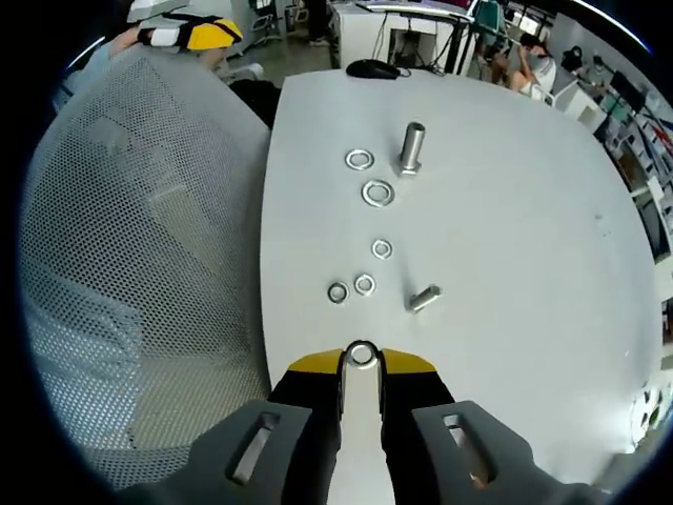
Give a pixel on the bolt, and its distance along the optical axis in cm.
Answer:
(425, 298), 15.3 cm

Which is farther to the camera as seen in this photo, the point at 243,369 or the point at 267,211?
the point at 267,211

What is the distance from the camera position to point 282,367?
0.575 feet

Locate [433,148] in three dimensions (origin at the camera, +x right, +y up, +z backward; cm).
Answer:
(11.2, 14.2, -26.9)

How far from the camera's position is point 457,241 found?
21.7cm

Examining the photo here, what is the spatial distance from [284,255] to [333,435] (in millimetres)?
182

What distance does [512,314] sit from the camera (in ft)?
0.61

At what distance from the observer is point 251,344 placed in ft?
0.67

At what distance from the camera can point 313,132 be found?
0.936 ft

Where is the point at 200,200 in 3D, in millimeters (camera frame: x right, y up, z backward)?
(-163, 55, -194)

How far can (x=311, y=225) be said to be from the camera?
227 mm

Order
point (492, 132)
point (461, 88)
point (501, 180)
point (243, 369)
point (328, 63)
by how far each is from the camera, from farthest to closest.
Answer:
point (328, 63) > point (461, 88) > point (492, 132) > point (501, 180) > point (243, 369)

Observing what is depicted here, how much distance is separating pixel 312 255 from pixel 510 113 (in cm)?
52.3

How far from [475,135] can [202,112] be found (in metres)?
0.40

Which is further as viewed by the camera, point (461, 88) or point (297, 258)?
point (461, 88)

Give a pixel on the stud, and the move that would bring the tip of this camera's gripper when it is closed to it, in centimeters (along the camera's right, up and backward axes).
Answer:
(411, 148), offset (5.1, 16.3, -8.3)

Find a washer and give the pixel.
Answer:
[361, 355]

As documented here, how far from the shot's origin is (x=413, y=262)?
8.25 inches

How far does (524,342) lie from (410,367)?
192 millimetres

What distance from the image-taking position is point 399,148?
0.878 ft
